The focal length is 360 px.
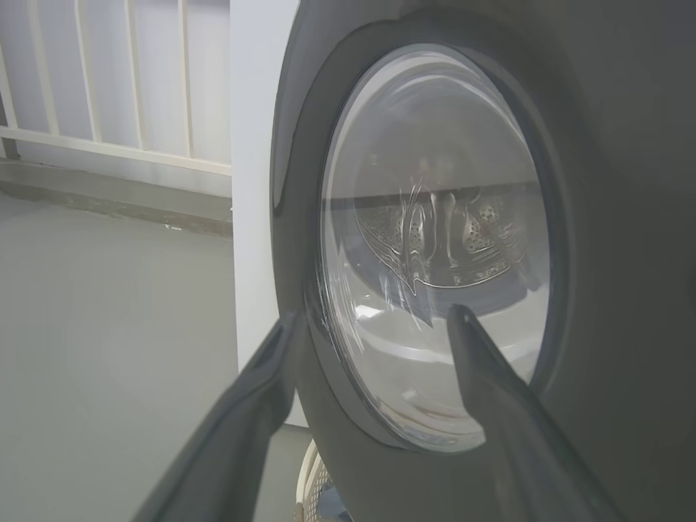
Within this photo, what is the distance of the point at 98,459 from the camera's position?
57.8cm

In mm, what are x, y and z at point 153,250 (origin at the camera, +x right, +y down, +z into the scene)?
(-586, -33, 1147)

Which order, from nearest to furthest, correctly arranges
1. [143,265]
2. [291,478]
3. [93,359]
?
[291,478] → [93,359] → [143,265]

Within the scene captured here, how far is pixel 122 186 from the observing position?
1304mm

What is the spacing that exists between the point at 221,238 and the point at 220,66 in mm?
524

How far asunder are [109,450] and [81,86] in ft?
3.509

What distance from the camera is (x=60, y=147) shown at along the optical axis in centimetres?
128.3

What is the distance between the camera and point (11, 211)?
4.147 feet

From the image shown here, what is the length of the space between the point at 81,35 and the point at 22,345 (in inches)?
34.26

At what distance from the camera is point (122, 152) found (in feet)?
3.988

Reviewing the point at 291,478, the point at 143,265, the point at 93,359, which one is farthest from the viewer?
the point at 143,265

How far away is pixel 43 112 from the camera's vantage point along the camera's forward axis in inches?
46.46

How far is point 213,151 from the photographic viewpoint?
1.186 m

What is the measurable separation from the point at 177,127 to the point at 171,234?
1.121 ft

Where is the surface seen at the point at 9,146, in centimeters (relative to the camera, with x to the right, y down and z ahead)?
(-116.2, -39.3, 128.8)

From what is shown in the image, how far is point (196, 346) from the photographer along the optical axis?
0.811m

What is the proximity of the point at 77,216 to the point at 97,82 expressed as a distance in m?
0.449

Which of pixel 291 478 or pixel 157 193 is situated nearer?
pixel 291 478

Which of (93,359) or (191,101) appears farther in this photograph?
(191,101)

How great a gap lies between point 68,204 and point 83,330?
2.256 feet

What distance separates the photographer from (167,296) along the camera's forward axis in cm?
95.8

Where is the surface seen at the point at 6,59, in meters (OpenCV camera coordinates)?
(-1.036, -0.611, 1.110)
